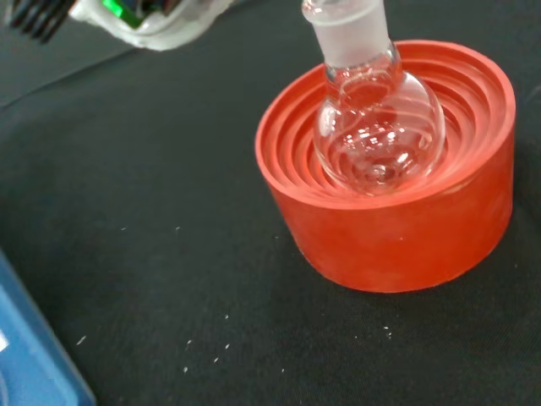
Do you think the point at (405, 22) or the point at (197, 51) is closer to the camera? the point at (405, 22)
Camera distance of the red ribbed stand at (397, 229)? 6.7 inches
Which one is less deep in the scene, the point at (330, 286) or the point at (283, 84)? the point at (330, 286)
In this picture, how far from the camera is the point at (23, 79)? 17.1 inches
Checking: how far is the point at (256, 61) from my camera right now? 13.4 inches
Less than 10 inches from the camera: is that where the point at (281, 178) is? yes
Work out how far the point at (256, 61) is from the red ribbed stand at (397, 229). 8.1 inches
